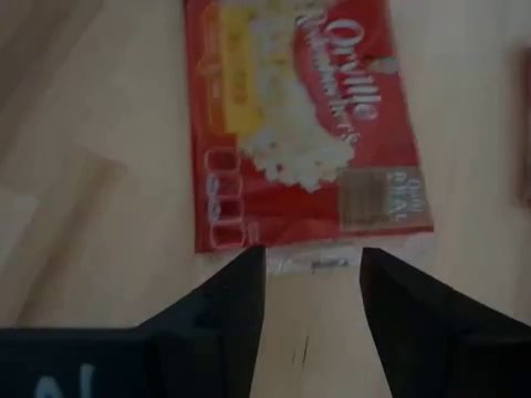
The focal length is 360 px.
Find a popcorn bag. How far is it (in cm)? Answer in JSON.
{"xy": [306, 170], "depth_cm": 15.2}
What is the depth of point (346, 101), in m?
0.165
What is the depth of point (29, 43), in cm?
15.8
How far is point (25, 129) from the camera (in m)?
0.149
